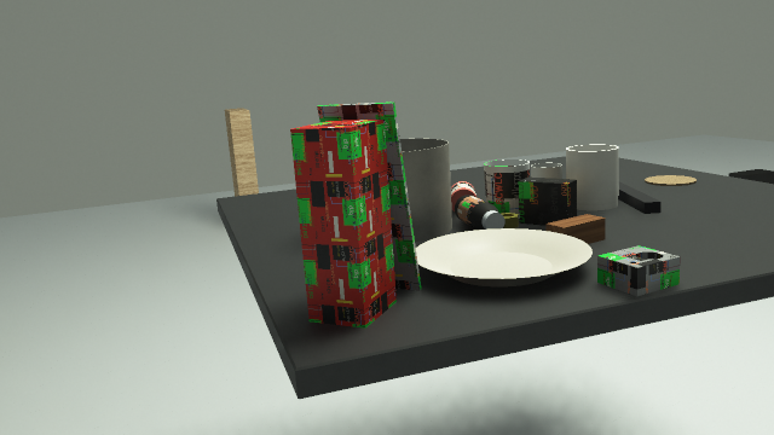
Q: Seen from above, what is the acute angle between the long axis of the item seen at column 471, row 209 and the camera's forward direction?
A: 14°
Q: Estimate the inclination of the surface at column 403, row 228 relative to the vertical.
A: 11°
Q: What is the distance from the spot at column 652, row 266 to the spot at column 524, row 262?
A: 16.3 cm
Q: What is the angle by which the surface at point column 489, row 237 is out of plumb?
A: 62°
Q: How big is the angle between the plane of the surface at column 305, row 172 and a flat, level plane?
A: 90°
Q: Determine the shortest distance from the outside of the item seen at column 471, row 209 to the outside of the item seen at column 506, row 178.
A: 1.7 cm
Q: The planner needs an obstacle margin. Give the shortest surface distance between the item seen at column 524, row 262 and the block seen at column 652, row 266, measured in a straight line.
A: 1.2 cm
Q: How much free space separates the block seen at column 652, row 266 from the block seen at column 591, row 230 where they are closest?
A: 11.9 cm
